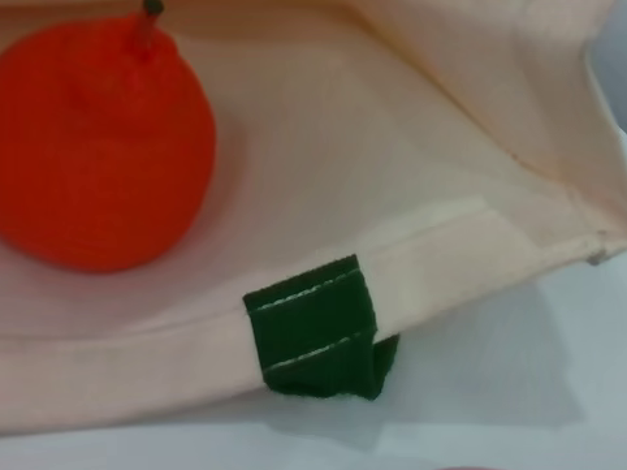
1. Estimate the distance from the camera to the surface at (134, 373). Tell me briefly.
Looks like 24.0 centimeters.
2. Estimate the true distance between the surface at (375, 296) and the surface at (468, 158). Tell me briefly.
Approximately 6.2 centimeters.
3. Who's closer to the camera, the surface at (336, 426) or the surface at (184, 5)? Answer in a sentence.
I'd say the surface at (336, 426).
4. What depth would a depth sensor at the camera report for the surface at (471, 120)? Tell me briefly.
28.6 centimeters from the camera.
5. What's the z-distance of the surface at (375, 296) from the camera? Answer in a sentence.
That's 25.5 centimeters.
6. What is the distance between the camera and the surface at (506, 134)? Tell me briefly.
Depth: 26.8 centimeters.
